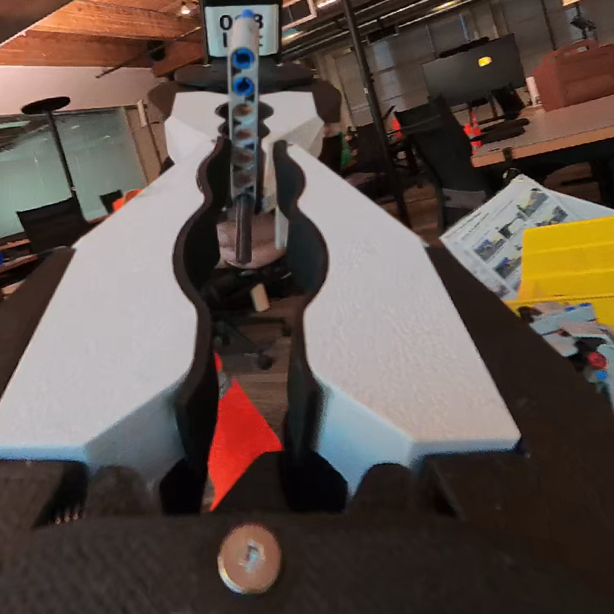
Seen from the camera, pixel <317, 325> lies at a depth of 8.2 cm.
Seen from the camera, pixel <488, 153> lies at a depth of 159.1 cm.
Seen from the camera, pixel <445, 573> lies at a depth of 5.7 cm.
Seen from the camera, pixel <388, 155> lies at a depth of 288.4 cm.
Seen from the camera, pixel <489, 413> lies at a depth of 7.4 cm.
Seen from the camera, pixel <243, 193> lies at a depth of 15.2 cm.
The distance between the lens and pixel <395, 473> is 6.7 cm.
